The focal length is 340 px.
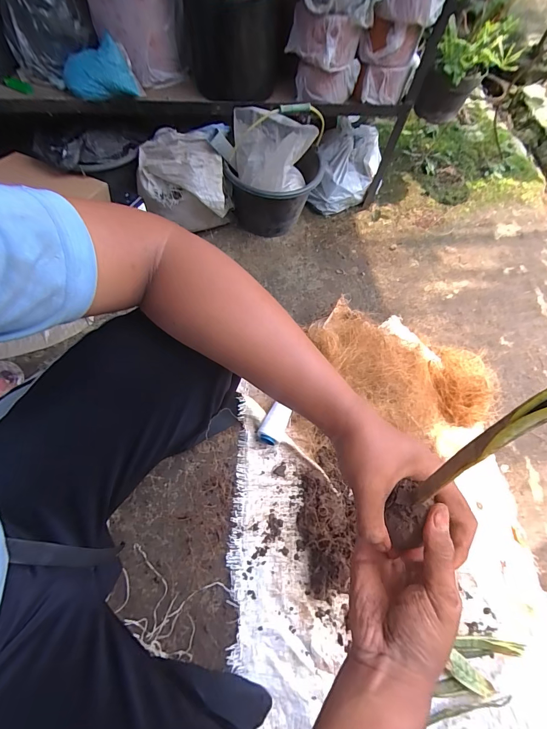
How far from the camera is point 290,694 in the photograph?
0.63 m

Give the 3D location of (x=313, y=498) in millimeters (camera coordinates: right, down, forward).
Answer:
(91, 308, 771)

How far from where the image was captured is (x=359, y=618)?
27.3cm

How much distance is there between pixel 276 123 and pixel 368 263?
19.20 inches

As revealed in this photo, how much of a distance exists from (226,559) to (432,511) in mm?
596

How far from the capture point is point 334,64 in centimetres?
81.4

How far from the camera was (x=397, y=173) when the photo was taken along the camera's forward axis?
1335 millimetres

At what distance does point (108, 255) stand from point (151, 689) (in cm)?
44.7

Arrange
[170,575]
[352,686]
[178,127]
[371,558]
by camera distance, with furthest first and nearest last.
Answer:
[178,127] → [170,575] → [371,558] → [352,686]

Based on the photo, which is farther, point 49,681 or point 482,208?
point 482,208

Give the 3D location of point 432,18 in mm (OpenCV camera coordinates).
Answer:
(358, -777, 754)

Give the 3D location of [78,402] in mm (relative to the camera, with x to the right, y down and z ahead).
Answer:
(-241, 46, 413)

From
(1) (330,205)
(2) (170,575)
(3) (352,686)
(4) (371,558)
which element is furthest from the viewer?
(1) (330,205)

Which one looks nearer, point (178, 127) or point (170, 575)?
point (170, 575)

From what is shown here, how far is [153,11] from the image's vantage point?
0.71 meters

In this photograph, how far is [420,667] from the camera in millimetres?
243

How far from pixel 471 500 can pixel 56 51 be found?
139.4 cm

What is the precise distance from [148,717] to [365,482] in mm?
326

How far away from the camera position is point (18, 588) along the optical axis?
0.39 meters

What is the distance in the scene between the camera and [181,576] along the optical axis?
70.7cm

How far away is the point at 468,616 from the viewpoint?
27.84 inches

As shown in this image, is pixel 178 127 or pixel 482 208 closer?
pixel 178 127

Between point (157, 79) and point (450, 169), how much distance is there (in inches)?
44.37
